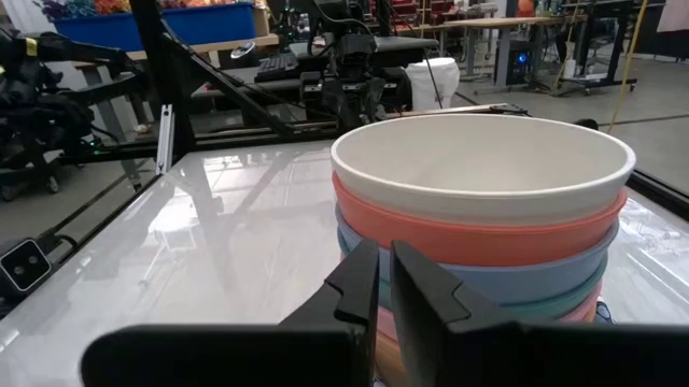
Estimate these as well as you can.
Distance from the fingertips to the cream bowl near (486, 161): 17.6 cm.
